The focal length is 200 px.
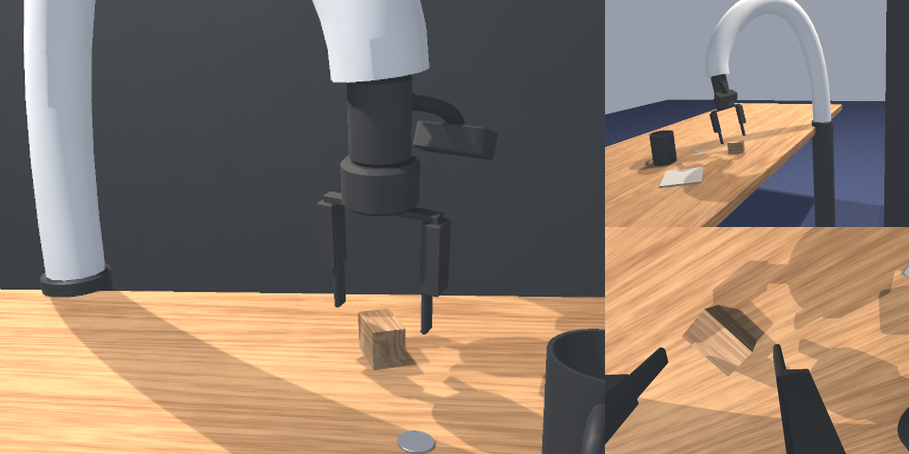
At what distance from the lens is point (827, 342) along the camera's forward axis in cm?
18.3

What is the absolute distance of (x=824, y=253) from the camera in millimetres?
163

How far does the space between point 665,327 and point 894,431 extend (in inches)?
10.14

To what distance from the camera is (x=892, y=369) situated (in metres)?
0.183

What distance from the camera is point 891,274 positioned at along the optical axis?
0.530ft

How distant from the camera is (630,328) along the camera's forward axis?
0.658ft

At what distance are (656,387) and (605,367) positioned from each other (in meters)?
0.059

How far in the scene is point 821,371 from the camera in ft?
0.626

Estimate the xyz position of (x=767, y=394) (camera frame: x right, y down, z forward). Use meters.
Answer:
(0.011, 0.057, 0.204)

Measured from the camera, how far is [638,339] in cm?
20.3

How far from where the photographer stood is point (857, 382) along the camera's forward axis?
0.190m

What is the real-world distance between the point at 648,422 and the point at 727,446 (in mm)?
96

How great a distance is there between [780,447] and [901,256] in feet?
0.725

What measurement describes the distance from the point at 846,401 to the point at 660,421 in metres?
0.207

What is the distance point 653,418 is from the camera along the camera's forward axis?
22.8 centimetres

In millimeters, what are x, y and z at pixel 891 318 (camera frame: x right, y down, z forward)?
(119, -20, 171)

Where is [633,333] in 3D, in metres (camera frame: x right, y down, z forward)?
(-0.125, -0.007, 0.202)
